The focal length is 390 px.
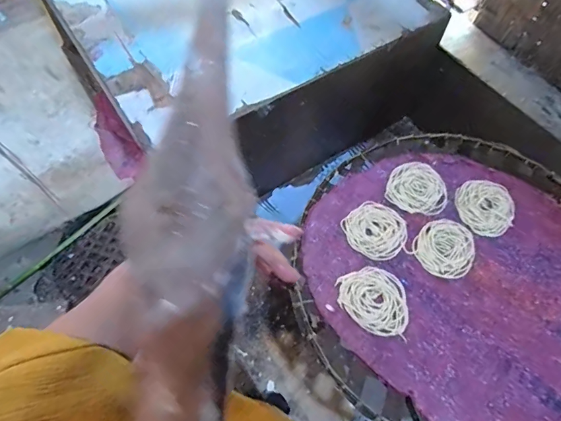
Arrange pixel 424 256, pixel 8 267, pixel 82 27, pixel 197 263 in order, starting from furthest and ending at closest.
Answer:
pixel 8 267 > pixel 82 27 > pixel 424 256 > pixel 197 263

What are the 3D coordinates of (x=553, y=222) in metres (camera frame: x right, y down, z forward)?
(0.334, 0.014, 0.479)

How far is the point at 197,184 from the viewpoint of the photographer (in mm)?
203

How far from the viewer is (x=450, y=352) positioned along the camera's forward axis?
408 mm

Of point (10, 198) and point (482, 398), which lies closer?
point (482, 398)

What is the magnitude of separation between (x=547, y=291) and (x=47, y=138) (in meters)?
1.29

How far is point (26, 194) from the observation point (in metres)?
1.31

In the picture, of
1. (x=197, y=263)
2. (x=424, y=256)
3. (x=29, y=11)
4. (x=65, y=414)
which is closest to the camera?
(x=197, y=263)

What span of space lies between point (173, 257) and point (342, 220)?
1.014 ft

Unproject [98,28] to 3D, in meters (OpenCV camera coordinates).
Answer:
(-0.269, -0.270, 0.578)

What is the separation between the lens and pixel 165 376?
0.17m

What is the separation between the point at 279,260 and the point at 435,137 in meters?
0.35

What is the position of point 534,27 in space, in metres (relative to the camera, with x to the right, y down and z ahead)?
(0.476, -0.343, 0.732)

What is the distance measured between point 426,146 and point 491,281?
7.68 inches

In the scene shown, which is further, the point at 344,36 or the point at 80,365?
the point at 344,36

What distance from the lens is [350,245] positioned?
46.1 centimetres

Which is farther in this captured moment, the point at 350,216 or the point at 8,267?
the point at 8,267

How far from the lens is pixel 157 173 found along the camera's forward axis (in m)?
0.21

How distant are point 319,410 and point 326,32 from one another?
0.57 meters

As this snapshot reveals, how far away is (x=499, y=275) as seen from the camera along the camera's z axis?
0.45 meters

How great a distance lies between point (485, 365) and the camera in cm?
40.2

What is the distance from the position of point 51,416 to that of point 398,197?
41.1 centimetres

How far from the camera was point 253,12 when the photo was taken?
2.020ft
